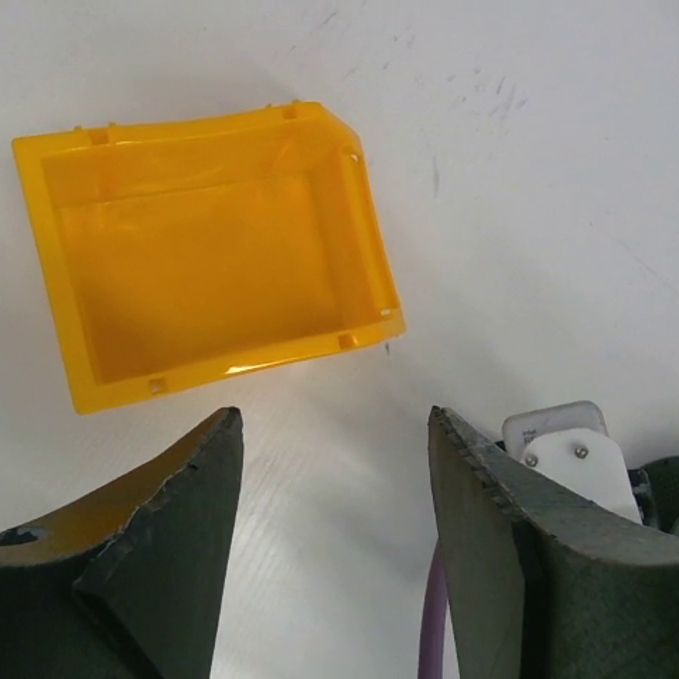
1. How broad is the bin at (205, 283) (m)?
0.121 meters wide.
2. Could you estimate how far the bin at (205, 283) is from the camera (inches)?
About 14.0 inches from the camera.
